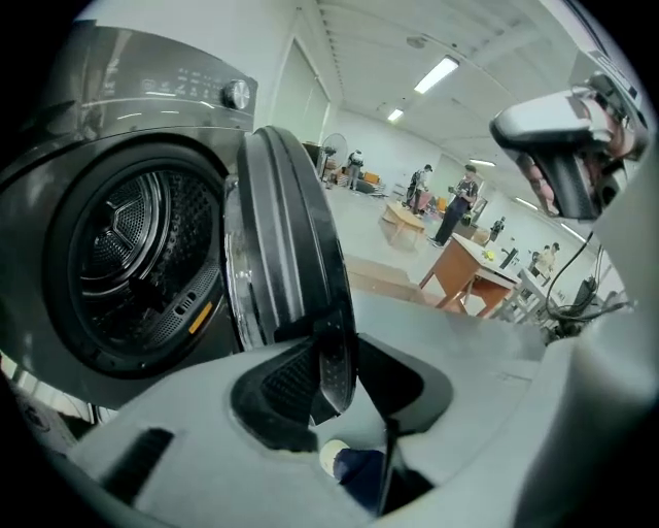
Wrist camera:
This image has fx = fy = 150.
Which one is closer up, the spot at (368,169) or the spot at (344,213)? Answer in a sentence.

Of the spot at (368,169) and the spot at (344,213), the one in front from the camera's view is the spot at (344,213).

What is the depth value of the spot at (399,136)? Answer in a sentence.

The z-distance from the camera to the spot at (399,136) is 420 cm.

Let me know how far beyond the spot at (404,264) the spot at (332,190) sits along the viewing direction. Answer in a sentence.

Behind the spot at (404,264), at a greater camera distance, sits the spot at (332,190), by 221 cm.

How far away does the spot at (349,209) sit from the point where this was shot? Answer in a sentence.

The spot at (349,209) sits 321 cm from the camera.

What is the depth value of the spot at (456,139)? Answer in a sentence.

The camera is separated from the spot at (456,139) by 334 cm.

